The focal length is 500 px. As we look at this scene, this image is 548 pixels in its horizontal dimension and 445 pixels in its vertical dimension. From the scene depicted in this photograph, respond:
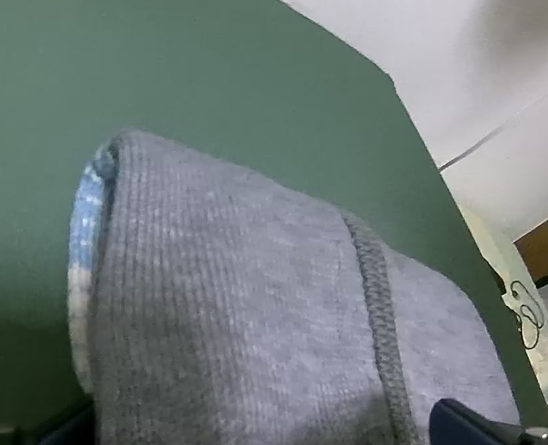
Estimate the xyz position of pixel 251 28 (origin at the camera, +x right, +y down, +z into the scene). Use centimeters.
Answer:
(-2.3, -19.6, 47.5)

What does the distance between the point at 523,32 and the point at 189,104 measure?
0.718 m

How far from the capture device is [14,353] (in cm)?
14.1

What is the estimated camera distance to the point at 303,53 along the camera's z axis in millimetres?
539

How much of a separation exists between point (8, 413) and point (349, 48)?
0.698m

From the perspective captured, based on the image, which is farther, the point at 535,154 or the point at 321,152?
the point at 535,154

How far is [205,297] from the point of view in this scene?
0.462 ft

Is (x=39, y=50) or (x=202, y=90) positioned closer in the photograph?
(x=39, y=50)

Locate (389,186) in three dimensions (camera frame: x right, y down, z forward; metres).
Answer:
(0.111, -0.036, 0.469)

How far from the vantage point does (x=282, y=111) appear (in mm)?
399

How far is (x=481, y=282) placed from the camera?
1.677ft

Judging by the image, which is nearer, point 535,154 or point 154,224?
point 154,224

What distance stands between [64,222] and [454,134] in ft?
2.947

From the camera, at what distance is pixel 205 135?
0.297m

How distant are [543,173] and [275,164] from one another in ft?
3.464

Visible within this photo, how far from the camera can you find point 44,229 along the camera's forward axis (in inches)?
7.02

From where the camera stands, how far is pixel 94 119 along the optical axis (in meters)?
0.236

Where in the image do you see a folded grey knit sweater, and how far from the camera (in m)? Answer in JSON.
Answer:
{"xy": [261, 319], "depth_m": 0.151}
